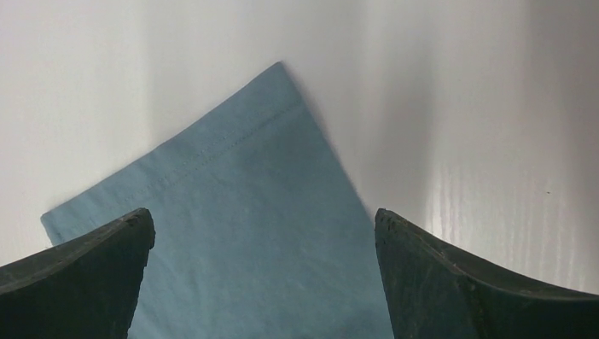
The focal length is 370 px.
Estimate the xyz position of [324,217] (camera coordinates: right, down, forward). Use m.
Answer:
(0.013, 0.025, 0.195)

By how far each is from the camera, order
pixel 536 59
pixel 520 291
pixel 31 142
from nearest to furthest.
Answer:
pixel 520 291, pixel 536 59, pixel 31 142

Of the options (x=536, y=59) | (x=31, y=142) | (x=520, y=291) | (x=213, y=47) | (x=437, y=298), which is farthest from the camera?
(x=31, y=142)

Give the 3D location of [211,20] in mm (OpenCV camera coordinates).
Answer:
(-48, -81, 195)

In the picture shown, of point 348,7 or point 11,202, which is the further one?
point 11,202

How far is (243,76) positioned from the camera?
7.70 inches

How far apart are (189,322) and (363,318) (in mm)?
104

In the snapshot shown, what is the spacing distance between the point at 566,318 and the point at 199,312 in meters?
0.201

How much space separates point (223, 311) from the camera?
0.212m

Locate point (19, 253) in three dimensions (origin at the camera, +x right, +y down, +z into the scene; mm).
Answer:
(-191, 57, 234)

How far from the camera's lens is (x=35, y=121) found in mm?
220

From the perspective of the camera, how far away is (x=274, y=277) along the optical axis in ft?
0.670

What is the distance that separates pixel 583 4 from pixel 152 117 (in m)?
0.216

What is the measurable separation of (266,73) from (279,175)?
2.13 inches

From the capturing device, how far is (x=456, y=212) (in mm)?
185

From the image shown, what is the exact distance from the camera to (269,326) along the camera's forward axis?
20.8cm

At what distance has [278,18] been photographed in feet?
0.621

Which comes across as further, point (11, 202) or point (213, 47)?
point (11, 202)

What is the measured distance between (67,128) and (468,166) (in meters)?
0.229

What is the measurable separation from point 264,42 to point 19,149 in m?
0.176

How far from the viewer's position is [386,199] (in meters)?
0.190

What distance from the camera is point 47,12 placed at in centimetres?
21.1

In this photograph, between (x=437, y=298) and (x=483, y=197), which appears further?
(x=483, y=197)
